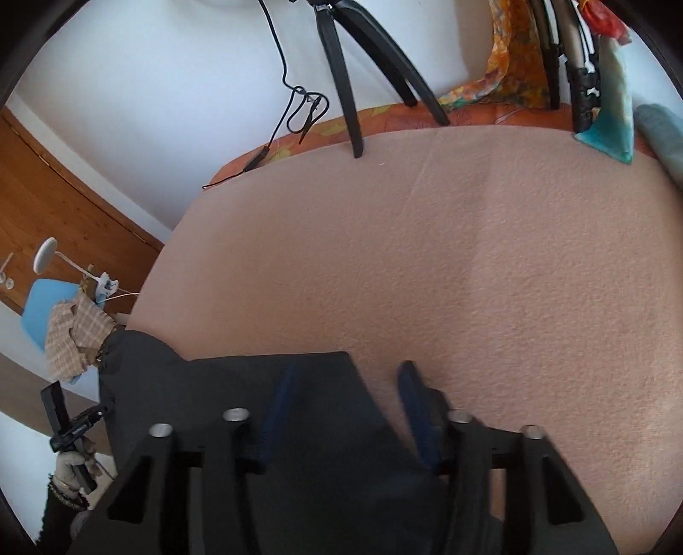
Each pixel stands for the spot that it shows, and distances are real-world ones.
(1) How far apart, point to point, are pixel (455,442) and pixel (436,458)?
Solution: About 0.8 cm.
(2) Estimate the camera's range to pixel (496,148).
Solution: About 15.7 cm.
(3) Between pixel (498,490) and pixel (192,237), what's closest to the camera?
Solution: Pixel (498,490).
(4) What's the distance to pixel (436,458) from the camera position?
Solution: About 6.1 cm.
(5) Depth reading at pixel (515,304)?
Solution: About 11.1 cm.
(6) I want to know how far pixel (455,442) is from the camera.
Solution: About 6.5 cm.
